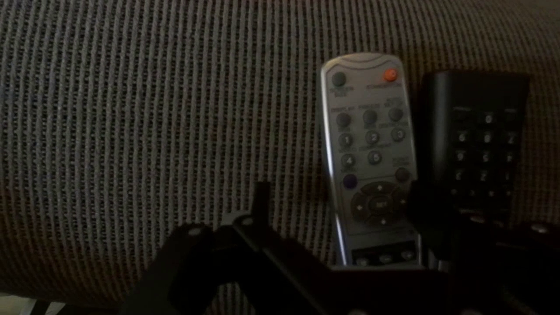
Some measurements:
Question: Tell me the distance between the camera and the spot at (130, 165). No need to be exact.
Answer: 178 mm

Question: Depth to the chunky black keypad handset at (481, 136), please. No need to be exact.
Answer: 165 mm

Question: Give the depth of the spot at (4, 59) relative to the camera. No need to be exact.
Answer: 171 mm

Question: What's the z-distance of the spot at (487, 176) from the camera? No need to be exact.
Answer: 165 mm

